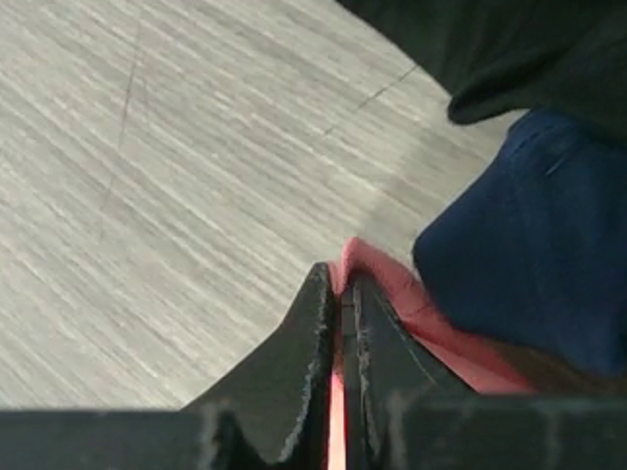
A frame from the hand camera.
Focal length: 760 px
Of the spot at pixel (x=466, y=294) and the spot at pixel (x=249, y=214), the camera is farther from the spot at pixel (x=249, y=214).
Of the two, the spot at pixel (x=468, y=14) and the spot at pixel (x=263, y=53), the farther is the spot at pixel (x=263, y=53).
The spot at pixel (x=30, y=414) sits four centimetres from the camera.
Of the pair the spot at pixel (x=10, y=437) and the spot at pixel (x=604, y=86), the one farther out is the spot at pixel (x=604, y=86).
